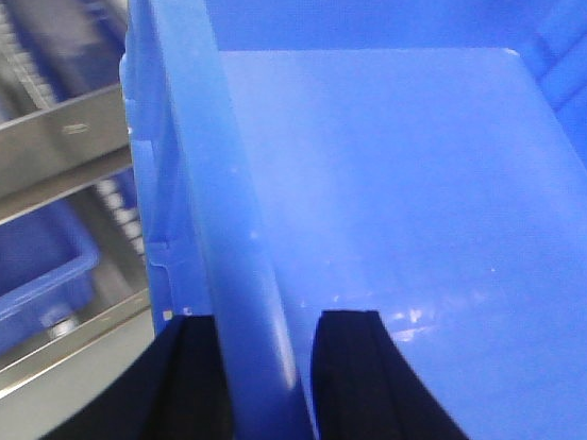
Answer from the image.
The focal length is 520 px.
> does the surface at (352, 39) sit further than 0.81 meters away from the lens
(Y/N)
N
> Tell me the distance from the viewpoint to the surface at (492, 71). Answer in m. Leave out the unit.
0.397
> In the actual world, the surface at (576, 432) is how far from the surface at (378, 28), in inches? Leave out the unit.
10.6
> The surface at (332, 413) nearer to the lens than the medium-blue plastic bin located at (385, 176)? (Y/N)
Y
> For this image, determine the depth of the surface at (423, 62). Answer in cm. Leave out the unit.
38.1
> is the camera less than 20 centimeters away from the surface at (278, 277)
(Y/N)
N
